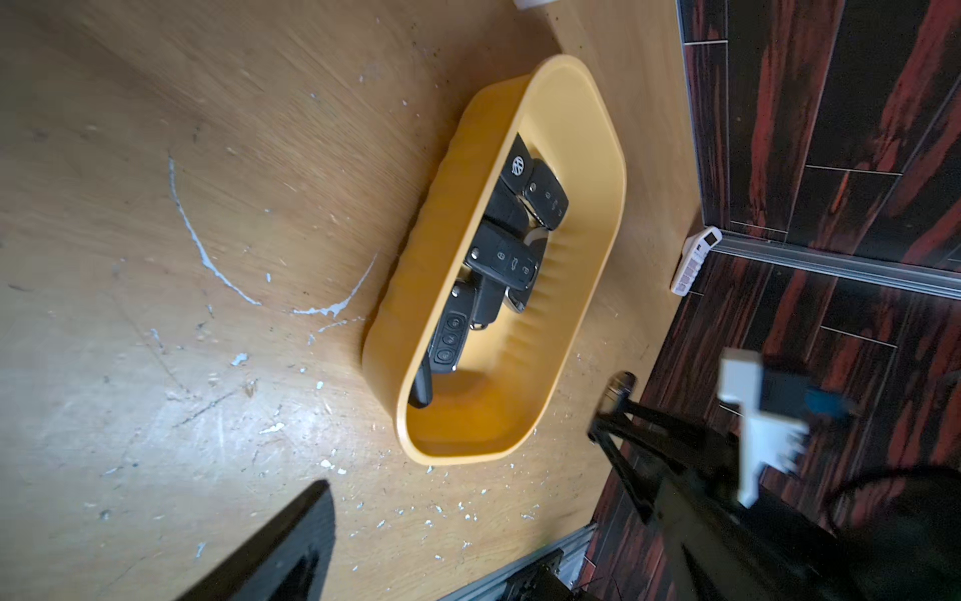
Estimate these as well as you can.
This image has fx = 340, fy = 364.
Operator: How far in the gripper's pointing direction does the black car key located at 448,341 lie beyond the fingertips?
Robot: ~6.0 inches.
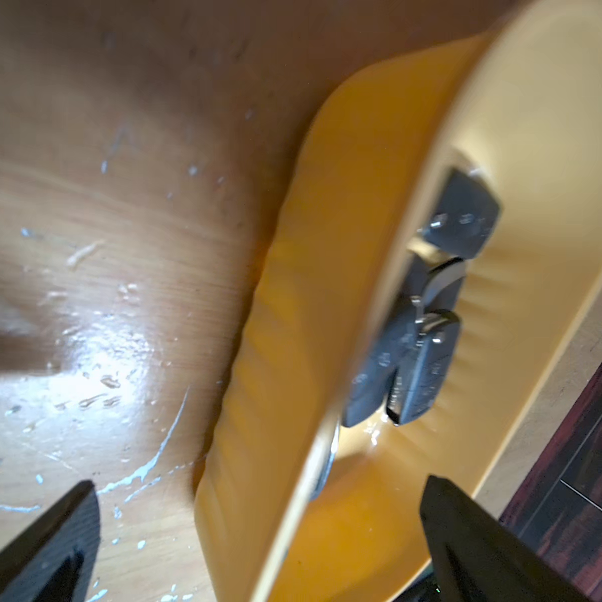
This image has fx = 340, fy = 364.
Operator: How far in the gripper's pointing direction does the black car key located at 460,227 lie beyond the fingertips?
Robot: ~4.2 inches.
